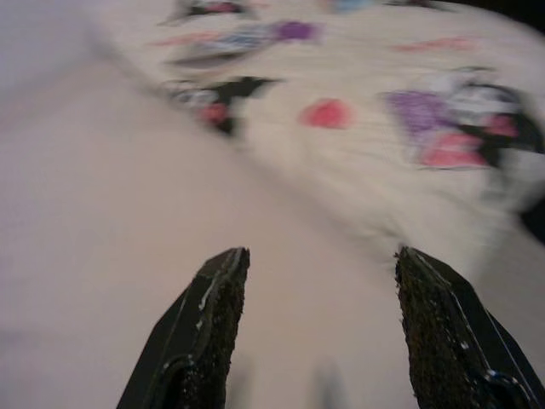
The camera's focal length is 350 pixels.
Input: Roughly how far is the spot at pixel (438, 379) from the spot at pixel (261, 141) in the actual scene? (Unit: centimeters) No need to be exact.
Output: approx 51 cm
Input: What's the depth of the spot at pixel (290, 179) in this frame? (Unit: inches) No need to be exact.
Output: The camera is 20 in from the spot at pixel (290, 179).
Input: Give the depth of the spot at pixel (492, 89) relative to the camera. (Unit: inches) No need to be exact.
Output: 22 in, roughly.
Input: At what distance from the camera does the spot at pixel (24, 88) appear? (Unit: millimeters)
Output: 855 mm from the camera.
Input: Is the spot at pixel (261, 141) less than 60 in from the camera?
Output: Yes
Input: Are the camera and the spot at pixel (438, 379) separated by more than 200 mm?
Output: No
